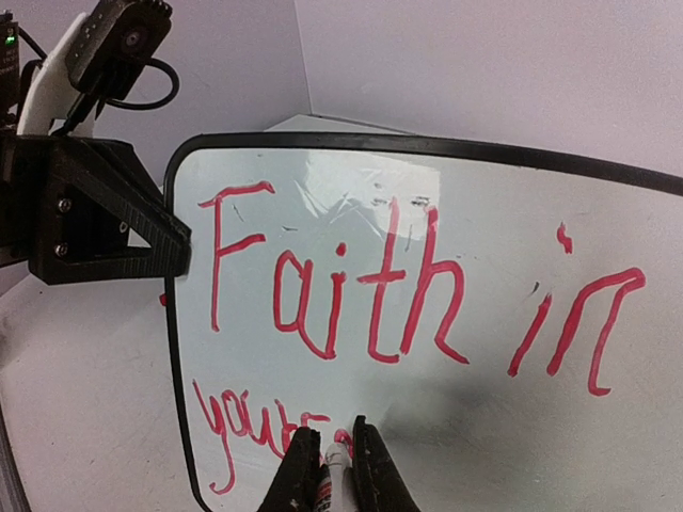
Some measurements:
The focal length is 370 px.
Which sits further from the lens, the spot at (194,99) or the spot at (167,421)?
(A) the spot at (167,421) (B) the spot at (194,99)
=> B
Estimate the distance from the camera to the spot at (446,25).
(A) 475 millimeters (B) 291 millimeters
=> A
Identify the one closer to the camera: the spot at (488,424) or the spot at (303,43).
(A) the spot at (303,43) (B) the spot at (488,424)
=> B
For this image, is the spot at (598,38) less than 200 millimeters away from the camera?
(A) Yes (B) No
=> B
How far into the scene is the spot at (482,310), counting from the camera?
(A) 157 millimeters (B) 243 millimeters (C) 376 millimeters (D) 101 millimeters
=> D
